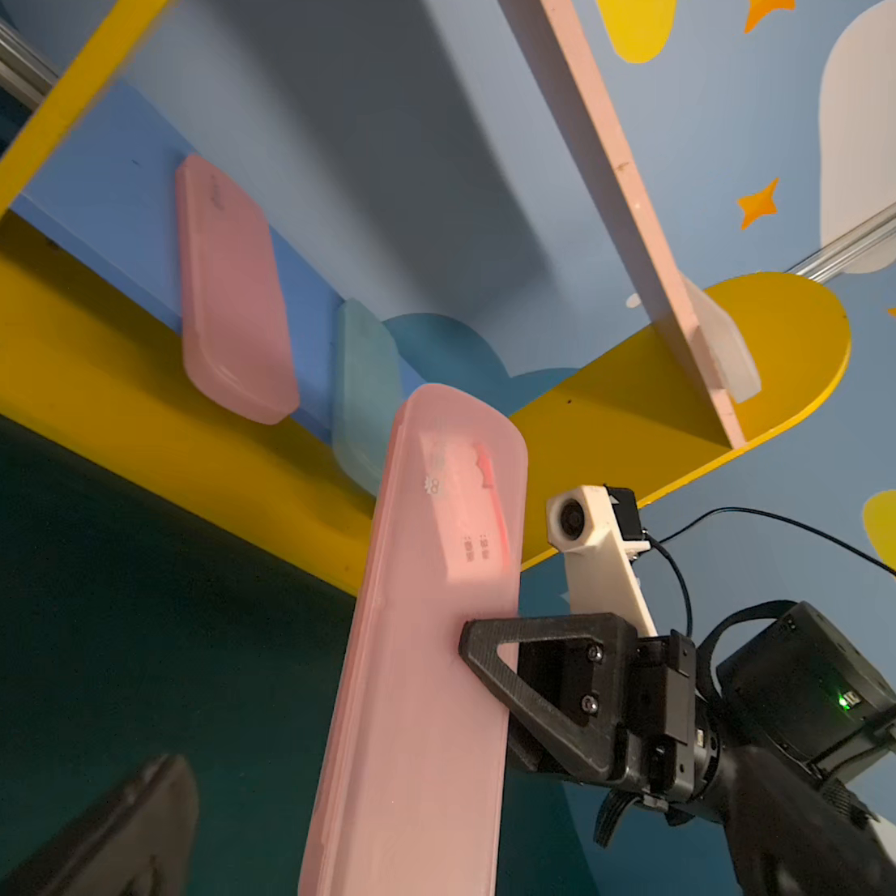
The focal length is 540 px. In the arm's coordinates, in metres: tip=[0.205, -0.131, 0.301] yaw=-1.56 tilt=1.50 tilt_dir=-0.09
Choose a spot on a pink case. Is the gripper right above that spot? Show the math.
Pink case: pixel (238, 357)
Where the gripper would land: left of the image
Error right in the image ≈ -0.043 m, after correcting for the viewing angle (in raw pixels, the point is right of the landing spot)
Error up in the image ≈ 0.248 m
Image right, in the arm's axes = (cos(yaw), sin(yaw)) = (cos(-1.56), sin(-1.56)) = (0.011, -1.000)
Image up, in the arm's axes = (-sin(yaw), cos(yaw)) = (1.000, 0.011)
Move = error right × image right + error up × image up = -0.043 × (0.011, -1.000) + 0.248 × (1.000, 0.011) = (0.248, 0.046) m
Target = tip + move = (0.205, -0.131) + (0.248, 0.046) = (0.453, -0.085) m
Distance to move = √(0.248² + 0.046²) = 0.252 m
Lined up (within 0.02 m)? 0.252 ≥ 0.02, so no
